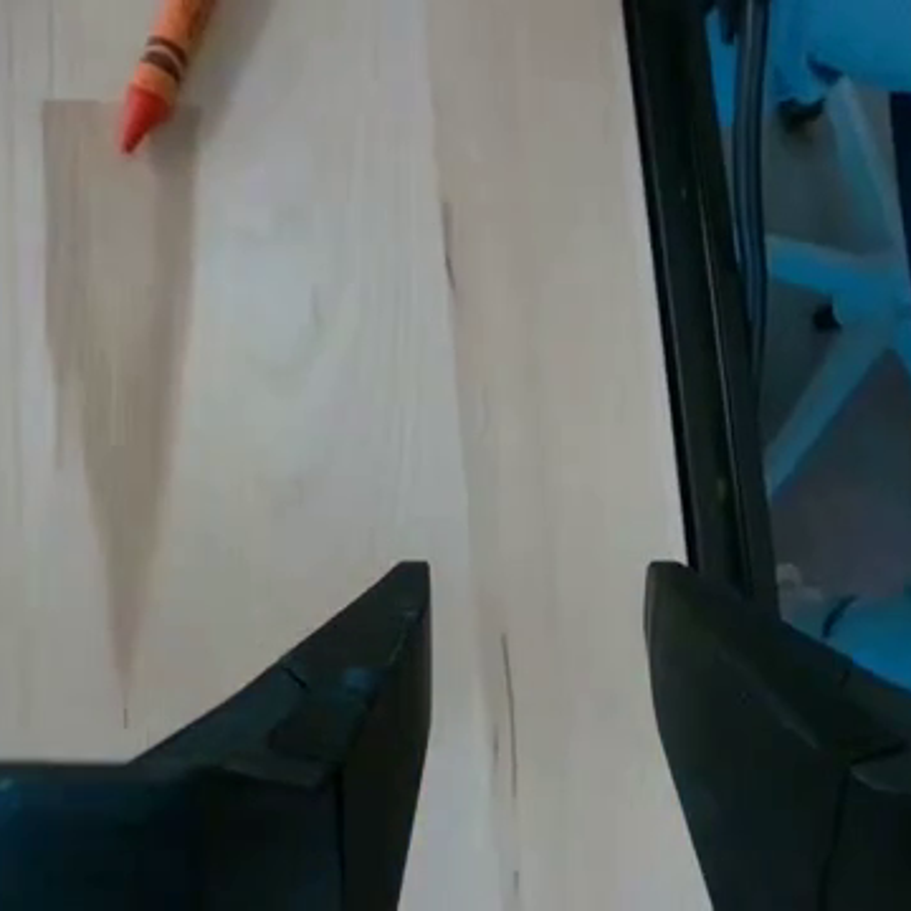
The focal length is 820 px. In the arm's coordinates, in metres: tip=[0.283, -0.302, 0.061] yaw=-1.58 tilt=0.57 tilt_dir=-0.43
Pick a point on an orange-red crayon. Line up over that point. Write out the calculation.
Orange-red crayon: pixel (150, 84)
Where the gripper would land: (439, 604)
Offset right in the picture ≈ -0.064 m
Offset up in the picture ≈ 0.104 m
Picture right, in the arm's axes = (cos(yaw), sin(yaw)) = (cos(-1.58), sin(-1.58)) = (-0.009, -1.000)
Picture up, in the arm's axes = (-sin(yaw), cos(yaw)) = (1.000, -0.009)
Move = offset right · picture right + offset up · picture up = -0.064 · (-0.009, -1.000) + 0.104 · (1.000, -0.009) = (0.105, 0.063) m
Goal = tip + move = (0.283, -0.302) + (0.105, 0.063) = (0.388, -0.239) m
Length of the move = √(0.105² + 0.063²) = 0.122 m
Lined up before moving (within 0.02 m)? 0.122 ≥ 0.02, so no
